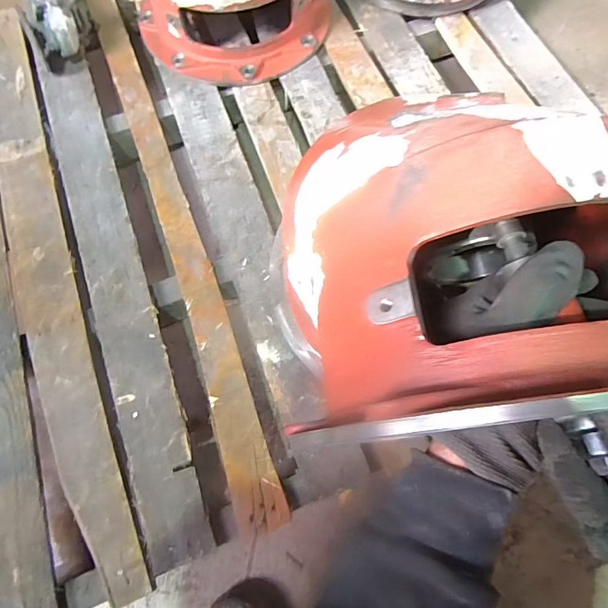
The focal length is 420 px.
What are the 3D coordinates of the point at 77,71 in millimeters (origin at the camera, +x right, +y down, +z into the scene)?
(-380, -390, 707)

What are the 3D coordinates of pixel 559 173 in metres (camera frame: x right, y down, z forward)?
(0.133, -0.068, 0.217)

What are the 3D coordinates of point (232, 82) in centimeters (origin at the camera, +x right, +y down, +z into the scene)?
(-11.8, -36.5, 69.3)

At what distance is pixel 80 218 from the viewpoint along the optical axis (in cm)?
62.2

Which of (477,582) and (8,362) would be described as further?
(8,362)

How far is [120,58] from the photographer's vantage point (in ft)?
2.37

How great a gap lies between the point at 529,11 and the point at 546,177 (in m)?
0.91

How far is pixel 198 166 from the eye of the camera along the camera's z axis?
0.64 meters

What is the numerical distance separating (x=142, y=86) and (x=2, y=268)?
36.7 cm

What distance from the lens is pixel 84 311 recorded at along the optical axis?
1.905 feet

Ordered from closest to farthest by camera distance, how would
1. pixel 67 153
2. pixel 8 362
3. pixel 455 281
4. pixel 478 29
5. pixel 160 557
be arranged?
pixel 455 281 → pixel 160 557 → pixel 8 362 → pixel 67 153 → pixel 478 29

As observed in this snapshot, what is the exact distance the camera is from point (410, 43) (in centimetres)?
71.7

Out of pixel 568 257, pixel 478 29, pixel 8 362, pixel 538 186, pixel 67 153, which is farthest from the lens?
pixel 478 29

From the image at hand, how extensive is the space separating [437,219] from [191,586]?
0.57 m

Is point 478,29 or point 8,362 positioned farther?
point 478,29

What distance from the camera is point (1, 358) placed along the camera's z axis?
0.56 meters

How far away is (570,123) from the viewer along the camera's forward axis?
0.23m

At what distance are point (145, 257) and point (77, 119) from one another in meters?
0.24

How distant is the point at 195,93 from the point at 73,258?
32.6 cm

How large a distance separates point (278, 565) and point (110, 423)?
288 millimetres

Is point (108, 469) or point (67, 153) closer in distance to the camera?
point (108, 469)

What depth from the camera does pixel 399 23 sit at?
2.393 feet

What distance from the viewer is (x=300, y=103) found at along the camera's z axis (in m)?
0.68
